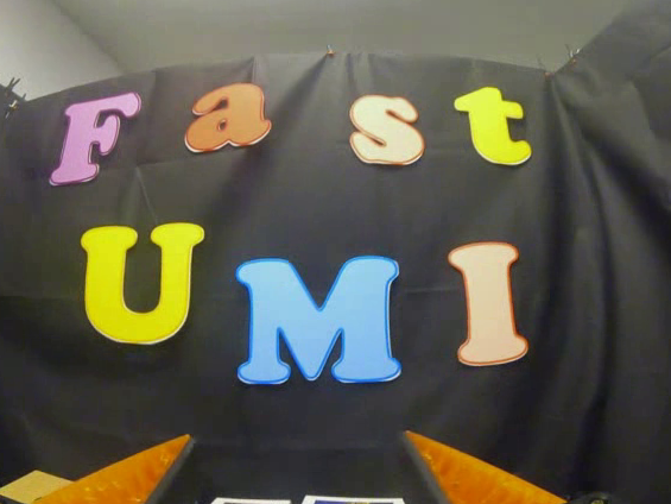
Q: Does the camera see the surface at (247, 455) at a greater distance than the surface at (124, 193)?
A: nope
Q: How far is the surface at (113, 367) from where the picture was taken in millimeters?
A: around 785 mm
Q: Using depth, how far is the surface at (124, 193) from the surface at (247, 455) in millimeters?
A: around 811 mm
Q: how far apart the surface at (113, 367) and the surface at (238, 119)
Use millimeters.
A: around 798 mm
